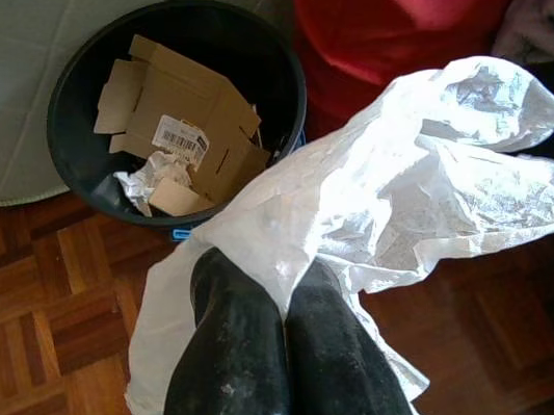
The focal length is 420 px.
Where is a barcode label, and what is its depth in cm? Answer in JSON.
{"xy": [179, 137], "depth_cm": 61.1}
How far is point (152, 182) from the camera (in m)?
0.61
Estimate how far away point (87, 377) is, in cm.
69.2
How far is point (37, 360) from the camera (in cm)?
71.0
